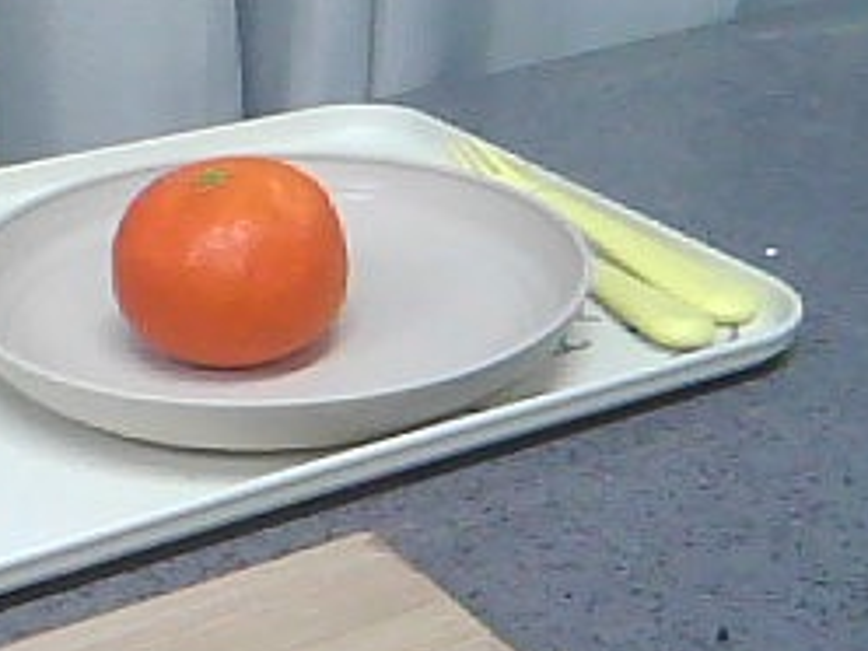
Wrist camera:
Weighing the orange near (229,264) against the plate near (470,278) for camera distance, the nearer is the orange.
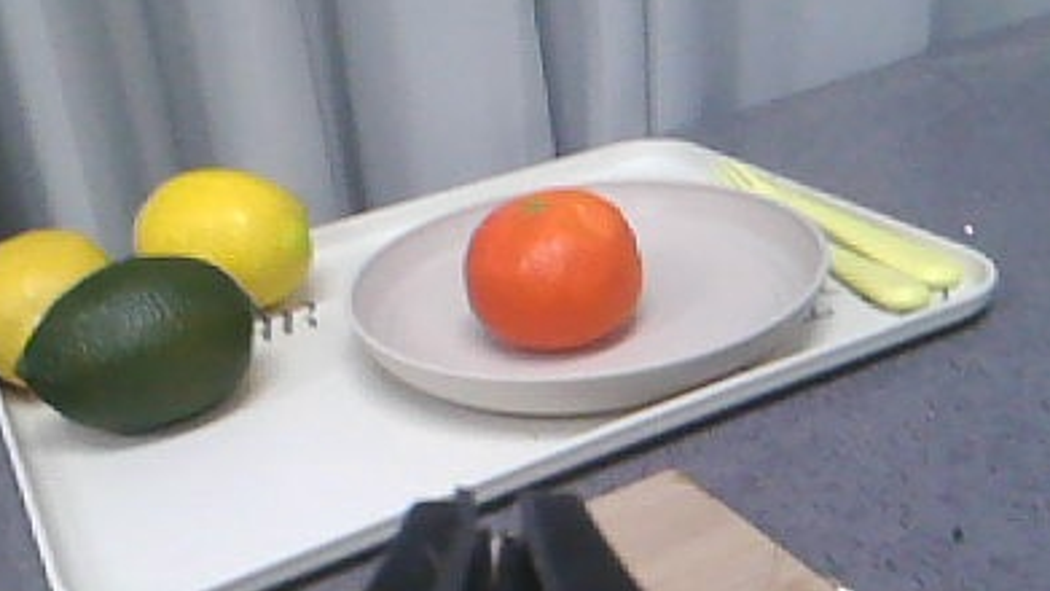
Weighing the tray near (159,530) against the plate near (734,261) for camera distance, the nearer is the tray.
